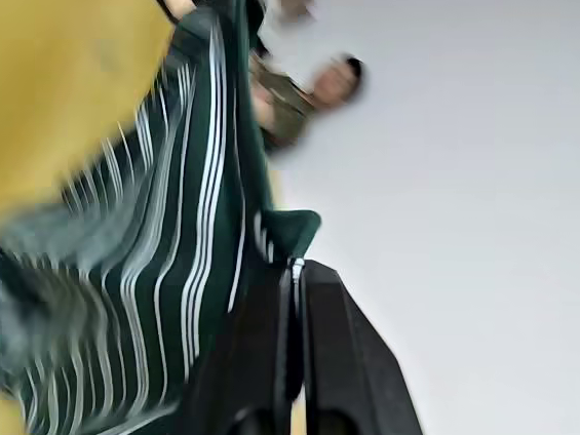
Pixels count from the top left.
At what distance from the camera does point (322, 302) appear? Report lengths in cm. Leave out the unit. 7.0
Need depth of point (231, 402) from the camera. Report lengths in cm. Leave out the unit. 5.4
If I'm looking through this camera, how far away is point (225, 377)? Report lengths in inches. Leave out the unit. 2.2
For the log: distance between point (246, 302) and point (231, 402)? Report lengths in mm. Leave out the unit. 21
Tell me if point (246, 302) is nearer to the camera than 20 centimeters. yes
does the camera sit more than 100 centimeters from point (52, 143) no
